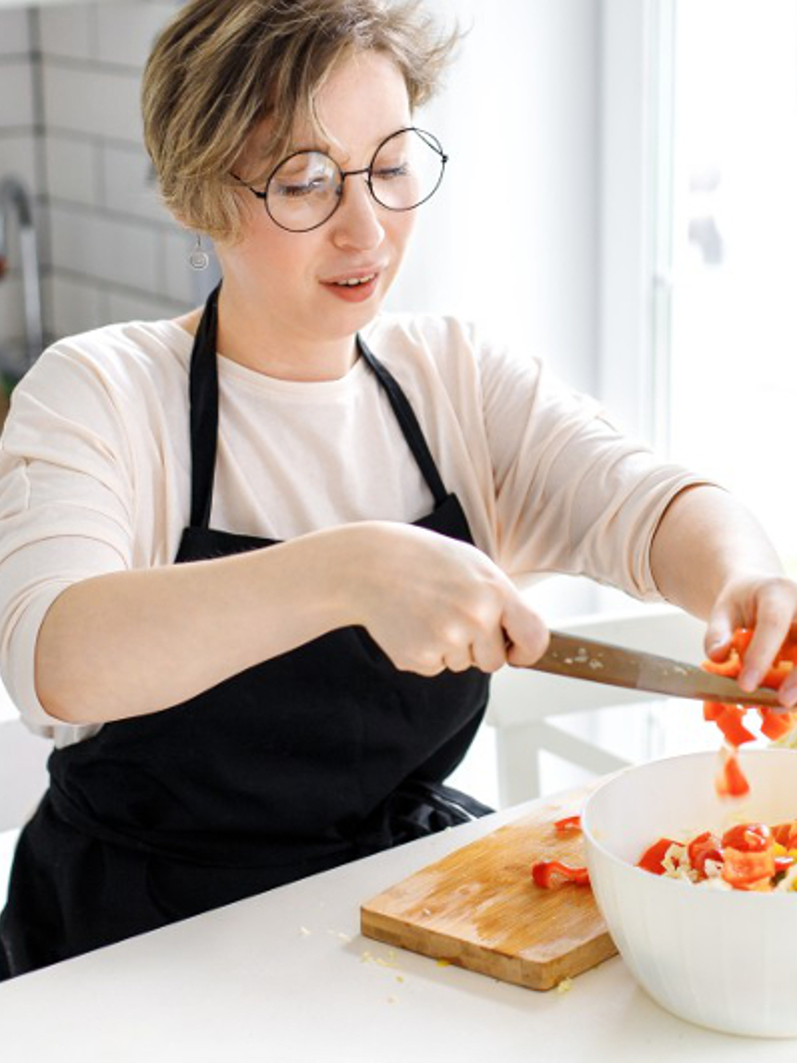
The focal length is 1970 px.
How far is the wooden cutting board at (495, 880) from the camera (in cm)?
134.2
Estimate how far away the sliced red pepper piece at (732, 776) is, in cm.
139.2
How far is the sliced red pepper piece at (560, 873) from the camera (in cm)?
139.6
